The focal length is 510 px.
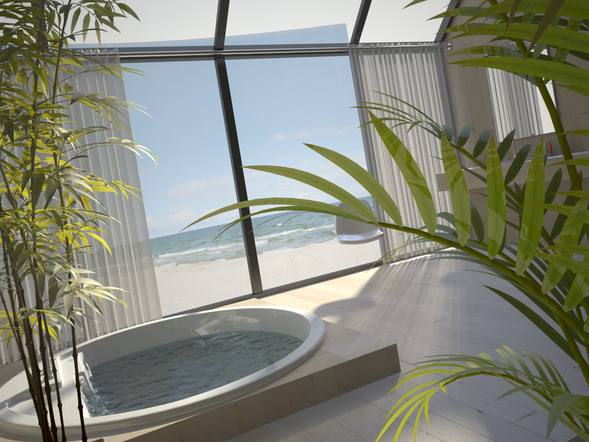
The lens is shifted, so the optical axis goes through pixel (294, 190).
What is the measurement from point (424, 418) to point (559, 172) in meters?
1.30

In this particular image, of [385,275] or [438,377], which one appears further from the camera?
[385,275]

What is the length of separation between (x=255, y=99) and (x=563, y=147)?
14.7 m

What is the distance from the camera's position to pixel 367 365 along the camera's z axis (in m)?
2.16

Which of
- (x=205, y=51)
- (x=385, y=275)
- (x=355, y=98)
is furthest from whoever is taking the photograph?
(x=355, y=98)

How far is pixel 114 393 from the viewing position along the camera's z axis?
98.1 inches

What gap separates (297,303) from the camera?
3851 millimetres

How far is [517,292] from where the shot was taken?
3180 mm

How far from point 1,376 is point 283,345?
1525 millimetres

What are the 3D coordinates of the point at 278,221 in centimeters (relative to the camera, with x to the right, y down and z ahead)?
(-47, 91, 1504)

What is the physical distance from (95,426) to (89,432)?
3cm

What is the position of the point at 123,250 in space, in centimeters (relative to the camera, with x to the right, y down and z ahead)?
(-124, 44, 372)

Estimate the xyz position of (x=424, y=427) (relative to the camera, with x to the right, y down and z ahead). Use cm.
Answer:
(44, 80, 172)

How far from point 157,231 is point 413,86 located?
1046 centimetres

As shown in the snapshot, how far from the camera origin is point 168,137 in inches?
562

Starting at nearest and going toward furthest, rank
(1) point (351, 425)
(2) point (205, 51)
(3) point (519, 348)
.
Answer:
(1) point (351, 425), (3) point (519, 348), (2) point (205, 51)

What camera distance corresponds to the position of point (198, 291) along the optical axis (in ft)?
47.0

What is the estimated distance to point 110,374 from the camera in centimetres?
280

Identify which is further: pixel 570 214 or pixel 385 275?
pixel 385 275

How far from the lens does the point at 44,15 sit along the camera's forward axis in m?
1.15

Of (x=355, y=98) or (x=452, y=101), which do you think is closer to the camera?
(x=452, y=101)

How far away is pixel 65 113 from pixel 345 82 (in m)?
12.5

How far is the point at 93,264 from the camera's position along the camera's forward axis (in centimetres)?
361
